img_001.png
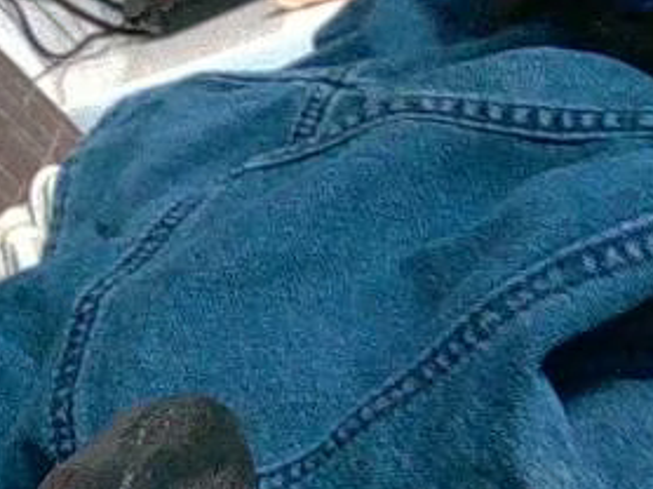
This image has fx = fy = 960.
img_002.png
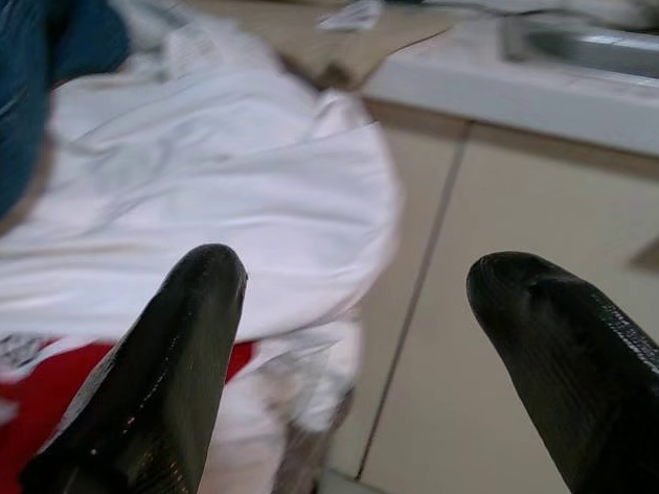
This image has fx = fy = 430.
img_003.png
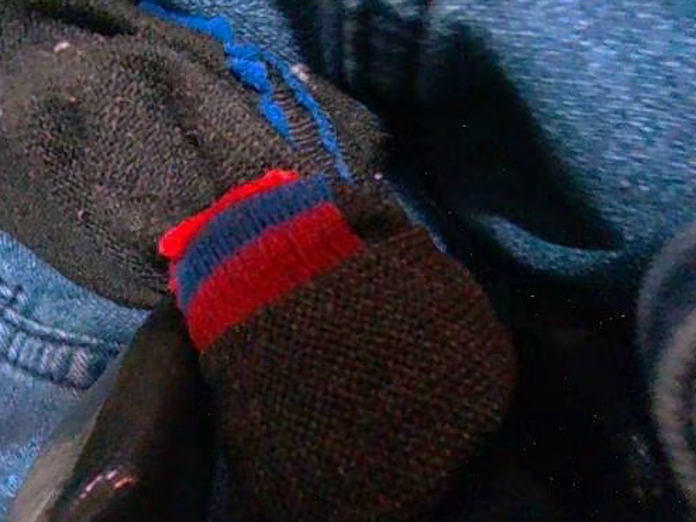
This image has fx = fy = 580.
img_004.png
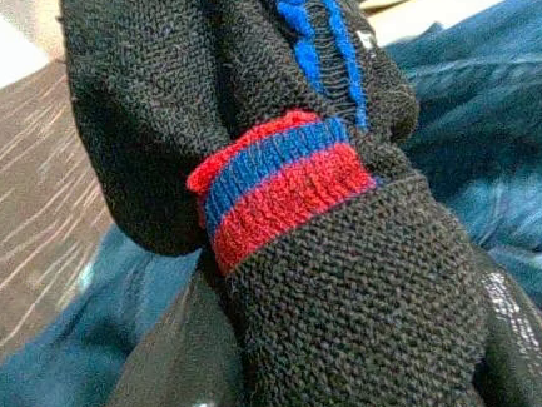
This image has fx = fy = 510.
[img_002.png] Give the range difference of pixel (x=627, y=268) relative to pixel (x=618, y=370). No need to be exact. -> 0.31 meters
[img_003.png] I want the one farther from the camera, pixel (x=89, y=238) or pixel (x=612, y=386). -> pixel (x=89, y=238)
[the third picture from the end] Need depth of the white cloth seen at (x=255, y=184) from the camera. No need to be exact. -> 0.23 meters
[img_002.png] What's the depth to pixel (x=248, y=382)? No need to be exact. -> 0.22 meters
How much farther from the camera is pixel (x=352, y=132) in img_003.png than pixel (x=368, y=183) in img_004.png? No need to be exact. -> 0.03 meters
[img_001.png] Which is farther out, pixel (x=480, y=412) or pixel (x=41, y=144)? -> pixel (x=41, y=144)
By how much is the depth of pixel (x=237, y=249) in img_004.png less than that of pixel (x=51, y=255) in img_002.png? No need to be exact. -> 0.11 meters
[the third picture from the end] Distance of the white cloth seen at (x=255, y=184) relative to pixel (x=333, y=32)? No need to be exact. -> 0.26 meters
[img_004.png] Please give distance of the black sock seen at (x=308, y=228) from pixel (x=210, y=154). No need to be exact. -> 0.02 meters
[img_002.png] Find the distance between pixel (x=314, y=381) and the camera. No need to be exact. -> 0.26 meters
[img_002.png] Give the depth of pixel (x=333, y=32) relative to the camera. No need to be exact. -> 0.42 meters
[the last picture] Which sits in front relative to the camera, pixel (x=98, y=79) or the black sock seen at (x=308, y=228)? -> the black sock seen at (x=308, y=228)
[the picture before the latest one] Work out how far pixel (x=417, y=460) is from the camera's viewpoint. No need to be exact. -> 0.06 meters
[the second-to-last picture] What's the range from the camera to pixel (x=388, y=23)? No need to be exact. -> 0.08 meters
